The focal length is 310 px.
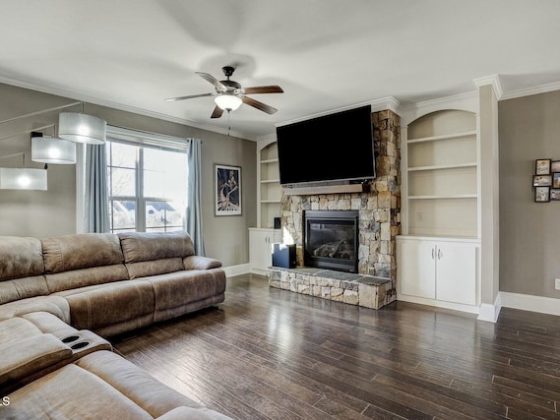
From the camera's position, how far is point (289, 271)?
16.3 feet

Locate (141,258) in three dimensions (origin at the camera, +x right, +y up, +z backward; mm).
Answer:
(-1755, -614, -4005)

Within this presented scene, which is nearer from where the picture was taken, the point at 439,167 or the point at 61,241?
the point at 61,241

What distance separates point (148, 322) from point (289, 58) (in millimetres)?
3154

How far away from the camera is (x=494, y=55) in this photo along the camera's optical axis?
2.92m

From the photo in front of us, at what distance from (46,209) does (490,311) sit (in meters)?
5.39

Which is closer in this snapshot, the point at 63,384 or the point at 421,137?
the point at 63,384

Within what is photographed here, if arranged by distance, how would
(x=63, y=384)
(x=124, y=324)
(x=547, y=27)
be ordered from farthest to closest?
1. (x=124, y=324)
2. (x=547, y=27)
3. (x=63, y=384)

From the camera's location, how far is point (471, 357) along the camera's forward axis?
2.64 meters

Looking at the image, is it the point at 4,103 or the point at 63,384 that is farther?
the point at 4,103

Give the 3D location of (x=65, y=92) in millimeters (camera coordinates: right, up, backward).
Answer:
(-2684, 1468, -3997)

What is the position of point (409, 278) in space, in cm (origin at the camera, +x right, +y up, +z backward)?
(182, -97, -426)

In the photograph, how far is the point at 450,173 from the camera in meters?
4.36

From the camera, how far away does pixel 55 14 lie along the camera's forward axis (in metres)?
2.41

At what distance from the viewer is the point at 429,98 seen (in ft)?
13.6

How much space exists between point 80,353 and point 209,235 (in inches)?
150

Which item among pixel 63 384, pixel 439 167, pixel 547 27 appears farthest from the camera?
pixel 439 167

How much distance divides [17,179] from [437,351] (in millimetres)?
4378

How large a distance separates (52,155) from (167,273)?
1.82 m

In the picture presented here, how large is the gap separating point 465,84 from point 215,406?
418 centimetres

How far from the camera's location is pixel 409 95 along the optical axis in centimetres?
407

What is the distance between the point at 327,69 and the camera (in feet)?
10.8

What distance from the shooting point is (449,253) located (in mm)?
3896
